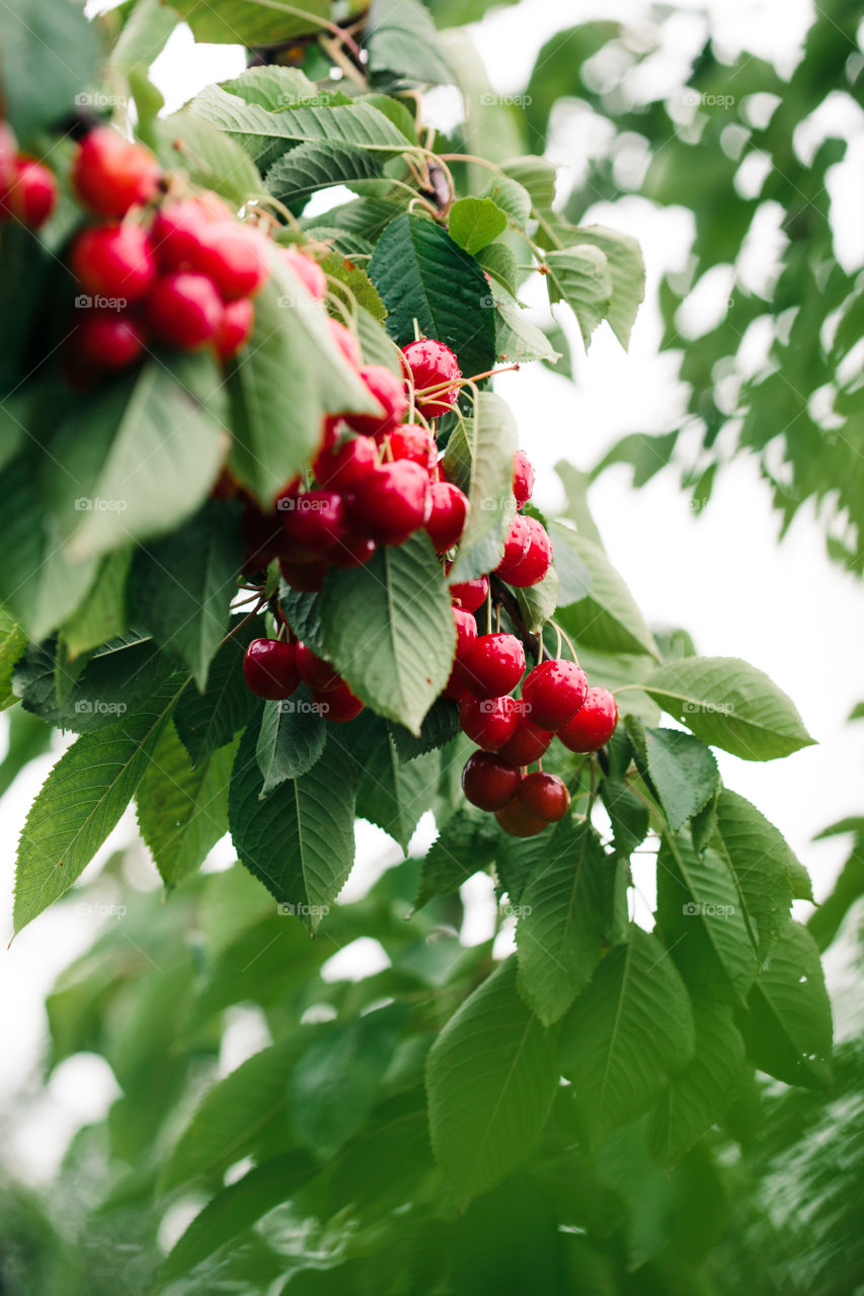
How wide is the cherry at x=113, y=172 where the fingers would close on it in inches? Answer: 0.8 inches
I need the width of the serrated leaf at x=488, y=1085. (in inches) Answer: 2.0 inches
checking depth order, the green leaf at x=84, y=804 or the cherry at x=113, y=172 nearer the camera? Answer: the cherry
What is the maximum extent of the green leaf at x=84, y=804 in inches? Answer: 4.2 inches
Work out how far the serrated leaf at x=488, y=1085 is from the camera's viewpoint. (in inches) Answer: 21.6 inches
What's the real length of the serrated leaf at x=488, y=1085, longest dimension in inches? Answer: 3.8 inches
